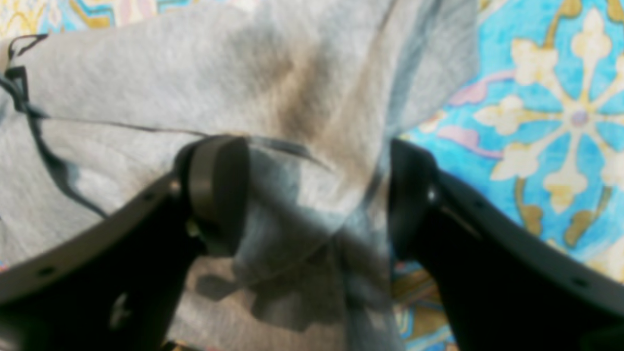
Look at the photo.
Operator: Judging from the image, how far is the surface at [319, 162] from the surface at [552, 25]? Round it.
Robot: 0.08 m
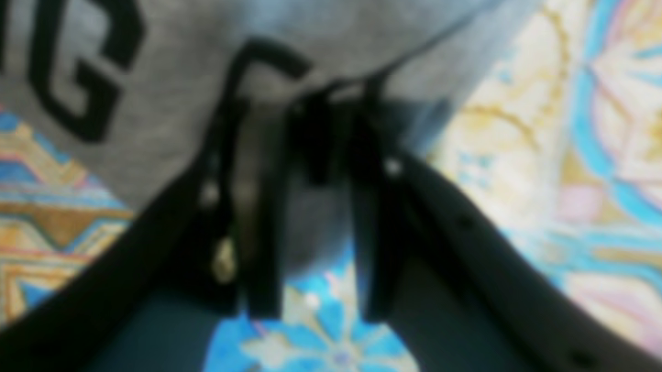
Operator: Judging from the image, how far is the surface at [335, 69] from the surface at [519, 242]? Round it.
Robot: 0.07 m
